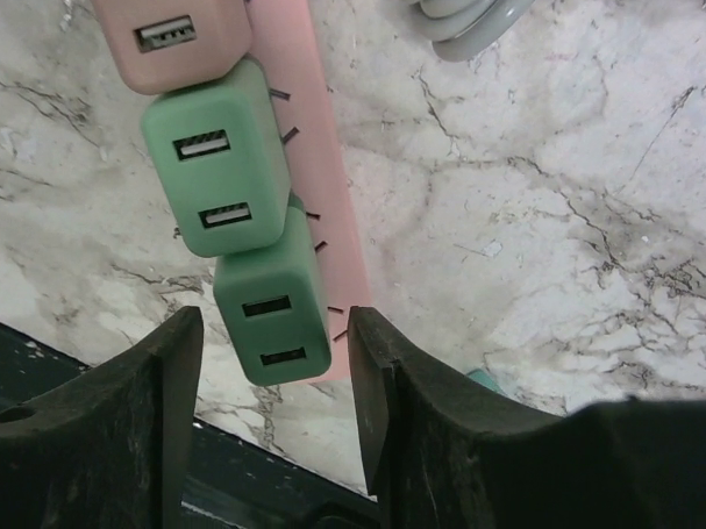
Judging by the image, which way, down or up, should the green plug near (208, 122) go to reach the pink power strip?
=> up
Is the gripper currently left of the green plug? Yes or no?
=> No.
